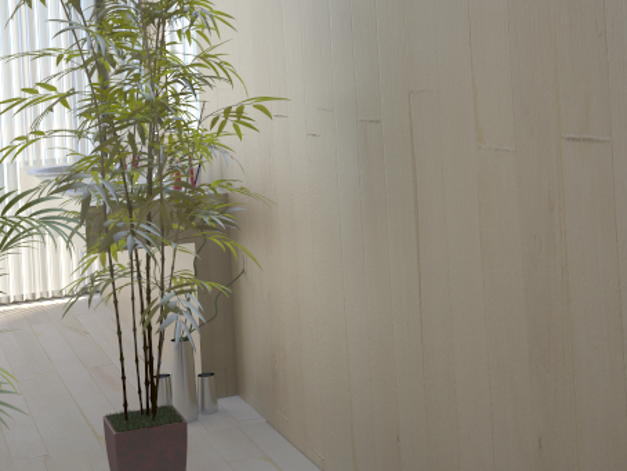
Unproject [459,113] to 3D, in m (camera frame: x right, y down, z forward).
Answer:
(0.32, -0.27, 2.72)

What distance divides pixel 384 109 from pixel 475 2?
61 centimetres

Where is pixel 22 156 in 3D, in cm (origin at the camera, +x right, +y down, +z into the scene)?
(-160, -44, 695)

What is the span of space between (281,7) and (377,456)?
56.0 inches

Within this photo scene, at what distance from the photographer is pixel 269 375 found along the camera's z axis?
440cm

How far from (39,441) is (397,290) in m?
1.82

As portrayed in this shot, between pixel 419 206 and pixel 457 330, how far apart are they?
12.9 inches

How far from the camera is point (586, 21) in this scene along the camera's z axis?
2.16 metres

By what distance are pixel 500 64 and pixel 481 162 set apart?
241 mm

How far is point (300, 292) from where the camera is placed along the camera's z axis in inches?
157

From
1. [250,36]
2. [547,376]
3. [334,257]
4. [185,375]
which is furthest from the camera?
[185,375]

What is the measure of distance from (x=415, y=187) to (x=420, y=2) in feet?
1.50

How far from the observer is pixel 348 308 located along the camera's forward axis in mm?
3554

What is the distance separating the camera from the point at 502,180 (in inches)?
101

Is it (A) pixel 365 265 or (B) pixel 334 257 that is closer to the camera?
(A) pixel 365 265

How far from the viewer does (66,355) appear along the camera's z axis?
576 centimetres

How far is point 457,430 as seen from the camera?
2914 mm

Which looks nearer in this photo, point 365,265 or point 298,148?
point 365,265

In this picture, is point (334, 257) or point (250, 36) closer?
point (334, 257)

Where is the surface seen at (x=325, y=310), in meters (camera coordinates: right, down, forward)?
(0.04, 0.22, 3.76)

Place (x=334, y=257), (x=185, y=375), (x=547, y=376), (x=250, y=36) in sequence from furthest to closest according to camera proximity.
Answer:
(x=185, y=375), (x=250, y=36), (x=334, y=257), (x=547, y=376)

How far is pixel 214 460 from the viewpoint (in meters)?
4.11

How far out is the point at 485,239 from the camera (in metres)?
2.66
